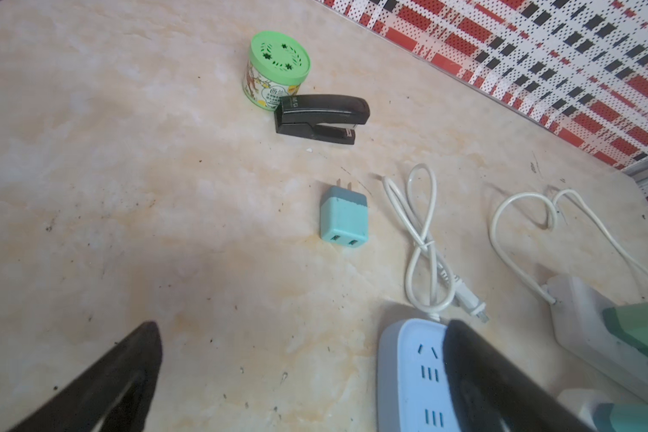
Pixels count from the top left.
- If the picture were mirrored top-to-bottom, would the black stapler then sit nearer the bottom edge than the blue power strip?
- yes
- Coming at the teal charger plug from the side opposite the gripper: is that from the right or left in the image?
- right
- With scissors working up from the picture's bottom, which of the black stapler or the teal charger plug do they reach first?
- the teal charger plug
